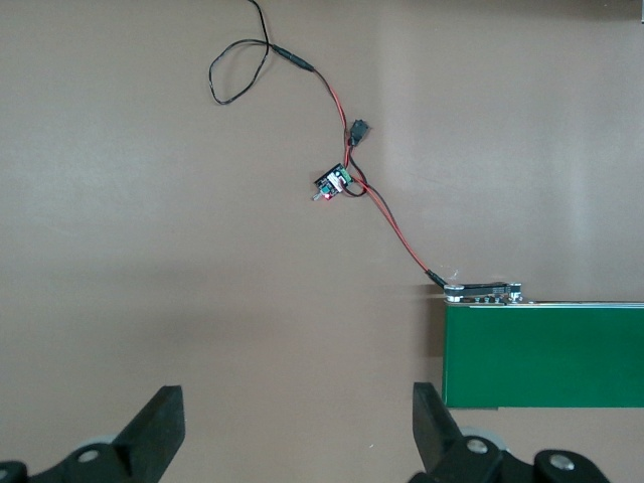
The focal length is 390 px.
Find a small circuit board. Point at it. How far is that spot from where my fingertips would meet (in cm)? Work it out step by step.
Where the fingertips would meet: at (300, 393), depth ≈ 16.4 cm
Small circuit board: at (332, 183), depth ≈ 58.6 cm
Forward = object depth − fingertip depth = 58.6 − 16.4 = 42.2 cm
Right of the fingertips ≈ 2.1 cm
Down from the fingertips ≈ -15.6 cm
Distance = √(forward² + right² + down²) = √(42.2² + 2.1² + (-15.6)²) = 45.0 cm
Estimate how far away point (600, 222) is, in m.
0.608
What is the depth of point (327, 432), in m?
0.633
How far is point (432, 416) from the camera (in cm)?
12.3
